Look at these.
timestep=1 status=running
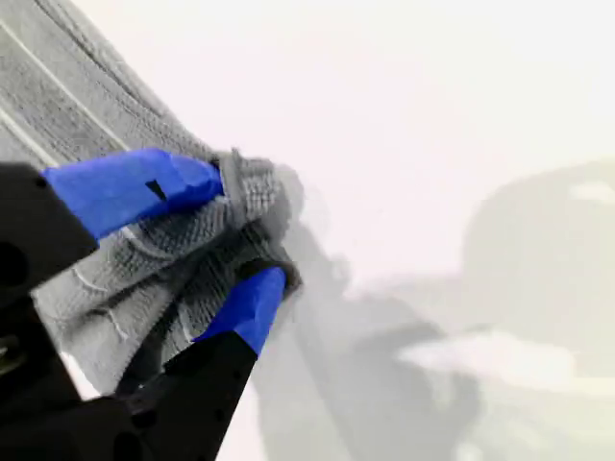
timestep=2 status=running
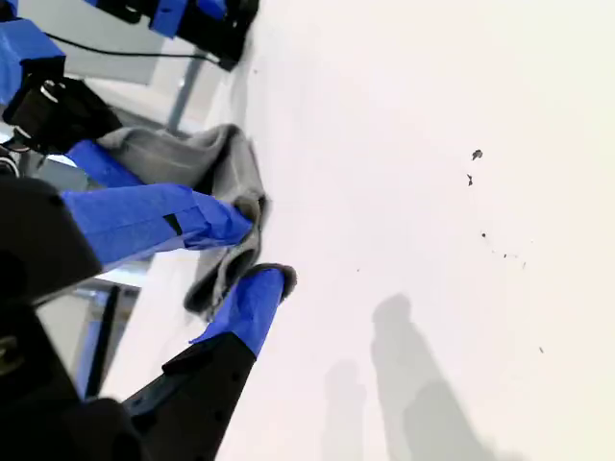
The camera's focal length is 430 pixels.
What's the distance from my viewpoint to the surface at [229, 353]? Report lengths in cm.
9.8 cm.
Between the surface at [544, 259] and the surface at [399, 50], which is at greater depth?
The surface at [399, 50].
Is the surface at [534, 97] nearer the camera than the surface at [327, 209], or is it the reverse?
The surface at [534, 97].
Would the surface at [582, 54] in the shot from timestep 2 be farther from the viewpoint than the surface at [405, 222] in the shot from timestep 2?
No.
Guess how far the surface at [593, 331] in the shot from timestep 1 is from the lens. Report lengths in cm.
12.9 cm.
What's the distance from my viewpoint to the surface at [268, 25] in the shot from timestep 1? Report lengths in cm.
13.7 cm.
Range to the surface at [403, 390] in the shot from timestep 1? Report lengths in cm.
15.5 cm.
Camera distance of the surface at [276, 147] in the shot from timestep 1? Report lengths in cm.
14.6 cm.
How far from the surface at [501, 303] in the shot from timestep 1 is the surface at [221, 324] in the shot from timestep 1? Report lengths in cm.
8.6 cm.
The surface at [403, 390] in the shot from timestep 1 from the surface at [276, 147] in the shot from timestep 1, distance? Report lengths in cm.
9.6 cm.
